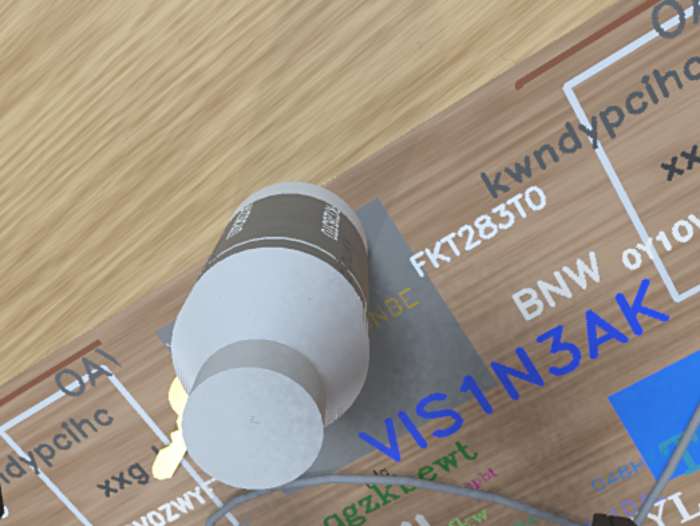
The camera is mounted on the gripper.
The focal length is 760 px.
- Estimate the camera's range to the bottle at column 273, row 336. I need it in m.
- Roughly 0.170 meters.
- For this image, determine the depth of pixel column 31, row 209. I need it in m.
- About 0.262 meters from the camera.
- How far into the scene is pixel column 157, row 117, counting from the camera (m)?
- About 0.250 meters from the camera.
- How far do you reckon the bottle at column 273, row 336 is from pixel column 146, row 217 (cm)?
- The distance is about 11.1 centimeters.
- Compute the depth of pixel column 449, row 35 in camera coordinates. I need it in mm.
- Roughly 240 millimeters.
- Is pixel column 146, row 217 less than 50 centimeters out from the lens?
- yes
